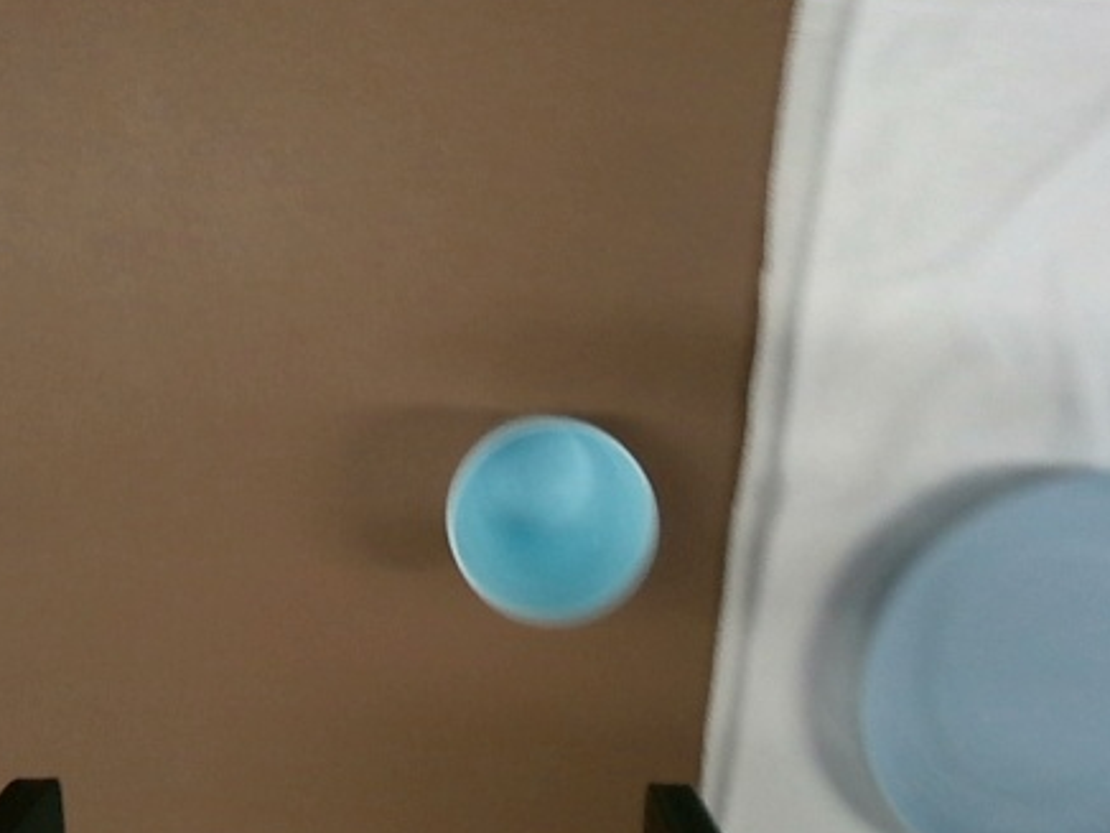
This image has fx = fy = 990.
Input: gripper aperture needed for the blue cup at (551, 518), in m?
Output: Around 0.085 m across.
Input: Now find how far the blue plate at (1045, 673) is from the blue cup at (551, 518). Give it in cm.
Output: Somewhere around 24.3 cm.
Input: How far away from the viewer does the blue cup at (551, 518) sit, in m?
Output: 0.424 m from the camera.
